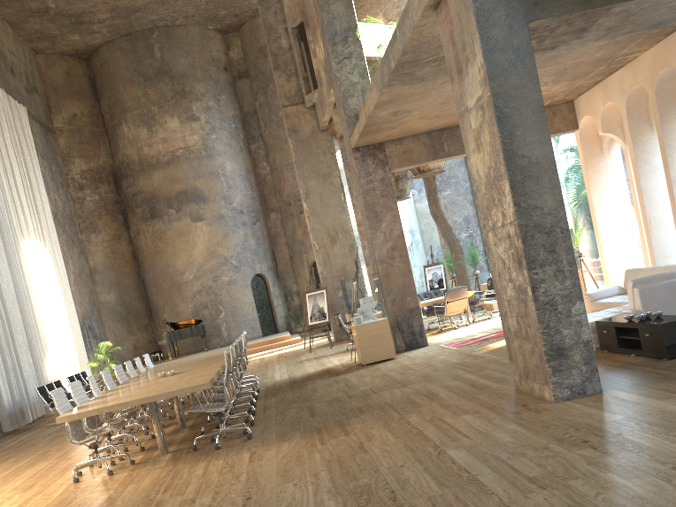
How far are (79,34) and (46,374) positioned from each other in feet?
43.0

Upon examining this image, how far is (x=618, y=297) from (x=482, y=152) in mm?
5152

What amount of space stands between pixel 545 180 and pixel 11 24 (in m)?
22.5

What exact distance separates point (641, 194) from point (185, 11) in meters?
18.7

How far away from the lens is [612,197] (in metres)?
15.0

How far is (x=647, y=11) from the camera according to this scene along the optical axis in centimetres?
751

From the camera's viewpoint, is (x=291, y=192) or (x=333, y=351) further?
(x=291, y=192)

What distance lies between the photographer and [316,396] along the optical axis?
35.4 ft

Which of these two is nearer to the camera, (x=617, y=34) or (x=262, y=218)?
(x=617, y=34)

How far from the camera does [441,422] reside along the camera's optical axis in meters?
7.00

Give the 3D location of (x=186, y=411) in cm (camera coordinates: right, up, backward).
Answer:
(-165, -172, -832)

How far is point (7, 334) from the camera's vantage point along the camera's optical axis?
16735 mm

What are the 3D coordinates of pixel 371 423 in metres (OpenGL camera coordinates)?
(0.34, -1.72, -7.76)

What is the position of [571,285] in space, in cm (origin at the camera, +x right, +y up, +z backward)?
(204, -28, -682)

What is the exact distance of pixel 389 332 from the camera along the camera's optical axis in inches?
530

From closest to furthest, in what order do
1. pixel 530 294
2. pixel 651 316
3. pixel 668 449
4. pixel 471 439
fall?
pixel 668 449 < pixel 471 439 < pixel 530 294 < pixel 651 316

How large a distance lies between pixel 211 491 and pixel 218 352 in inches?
316

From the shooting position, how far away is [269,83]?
28.9 m

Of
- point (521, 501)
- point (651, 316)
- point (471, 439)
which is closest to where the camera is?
point (521, 501)

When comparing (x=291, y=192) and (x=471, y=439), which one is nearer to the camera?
(x=471, y=439)

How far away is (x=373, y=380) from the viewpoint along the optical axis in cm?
1122

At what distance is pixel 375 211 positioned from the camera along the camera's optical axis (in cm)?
1451

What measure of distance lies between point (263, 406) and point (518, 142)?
5.85 m
